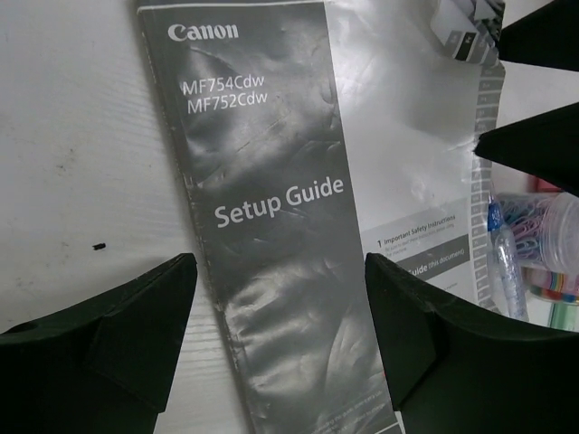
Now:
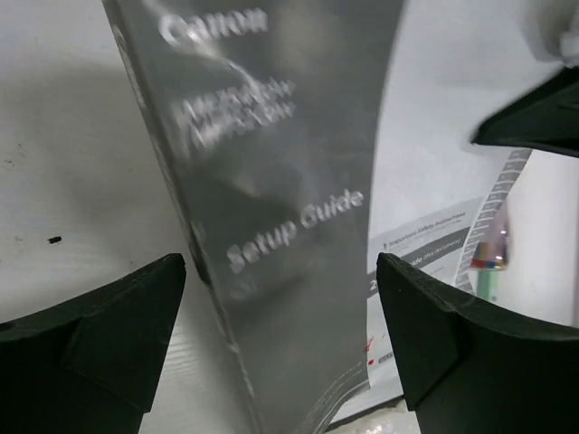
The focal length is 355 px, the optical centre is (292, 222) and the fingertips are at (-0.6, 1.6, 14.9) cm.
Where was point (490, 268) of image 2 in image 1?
[569, 301]
